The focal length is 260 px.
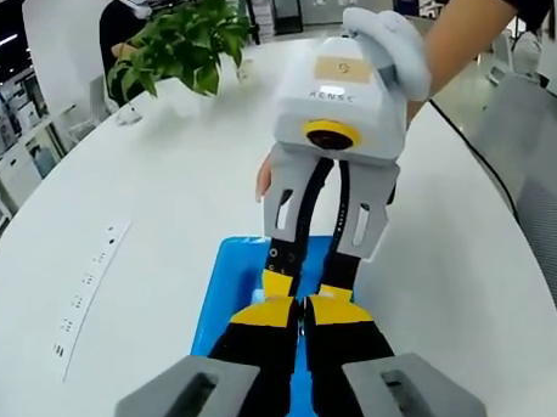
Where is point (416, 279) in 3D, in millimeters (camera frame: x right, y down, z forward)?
(139, 76, 230)

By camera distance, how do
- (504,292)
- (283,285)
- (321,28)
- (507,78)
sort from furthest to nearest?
1. (321,28)
2. (507,78)
3. (504,292)
4. (283,285)

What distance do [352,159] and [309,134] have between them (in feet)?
0.158

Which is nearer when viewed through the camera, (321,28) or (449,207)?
(449,207)

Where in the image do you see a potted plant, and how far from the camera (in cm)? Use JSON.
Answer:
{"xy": [183, 39], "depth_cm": 45.3}

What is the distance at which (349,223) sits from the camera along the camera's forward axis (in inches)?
6.09

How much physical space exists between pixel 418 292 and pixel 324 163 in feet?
0.547

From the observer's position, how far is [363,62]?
9.5 centimetres

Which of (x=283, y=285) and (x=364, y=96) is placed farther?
(x=283, y=285)

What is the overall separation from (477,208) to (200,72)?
24.33 inches

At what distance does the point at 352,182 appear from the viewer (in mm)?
156

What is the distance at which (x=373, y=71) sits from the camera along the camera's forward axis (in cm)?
9.5

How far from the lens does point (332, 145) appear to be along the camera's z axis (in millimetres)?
119

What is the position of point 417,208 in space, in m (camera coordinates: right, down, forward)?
(0.177, 0.003, 0.295)

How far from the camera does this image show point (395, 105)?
0.346 feet

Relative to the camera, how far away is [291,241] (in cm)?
16.5

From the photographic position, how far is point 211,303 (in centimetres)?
20.2

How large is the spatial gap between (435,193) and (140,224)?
1.436ft
